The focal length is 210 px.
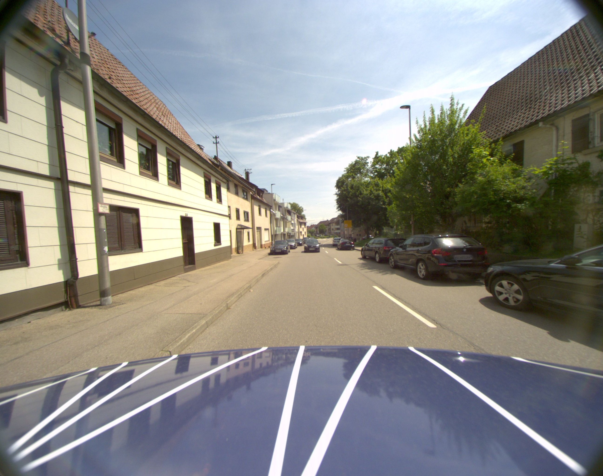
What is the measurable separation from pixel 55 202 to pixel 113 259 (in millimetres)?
1778

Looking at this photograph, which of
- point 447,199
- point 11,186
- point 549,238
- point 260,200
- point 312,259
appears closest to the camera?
point 11,186

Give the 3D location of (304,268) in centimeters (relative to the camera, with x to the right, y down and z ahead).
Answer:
(12, 158, 1208)

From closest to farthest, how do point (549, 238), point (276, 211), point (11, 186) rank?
1. point (11, 186)
2. point (549, 238)
3. point (276, 211)

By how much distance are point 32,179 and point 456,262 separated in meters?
9.95

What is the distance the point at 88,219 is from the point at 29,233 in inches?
42.4

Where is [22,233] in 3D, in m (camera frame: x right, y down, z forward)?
(-4.70, -0.12, 3.54)

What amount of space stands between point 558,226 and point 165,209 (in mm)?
14005

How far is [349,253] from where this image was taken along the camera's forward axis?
21450mm

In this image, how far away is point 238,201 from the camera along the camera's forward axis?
65.5 feet

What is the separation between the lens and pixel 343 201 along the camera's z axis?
1495 inches

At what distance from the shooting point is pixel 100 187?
4723mm

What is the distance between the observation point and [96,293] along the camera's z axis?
427 centimetres

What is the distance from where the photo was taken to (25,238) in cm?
358

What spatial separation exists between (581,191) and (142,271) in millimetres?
14274

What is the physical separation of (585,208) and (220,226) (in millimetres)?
15233

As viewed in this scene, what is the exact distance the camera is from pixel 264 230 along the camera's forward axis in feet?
96.8

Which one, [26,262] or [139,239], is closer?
[26,262]

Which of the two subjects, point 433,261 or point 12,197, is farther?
point 433,261

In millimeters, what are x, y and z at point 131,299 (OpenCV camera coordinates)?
(-4403, 1513, 5453)

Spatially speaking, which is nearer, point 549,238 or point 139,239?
point 139,239

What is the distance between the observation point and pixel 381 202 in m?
31.3

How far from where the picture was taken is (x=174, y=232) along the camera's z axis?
25.6ft
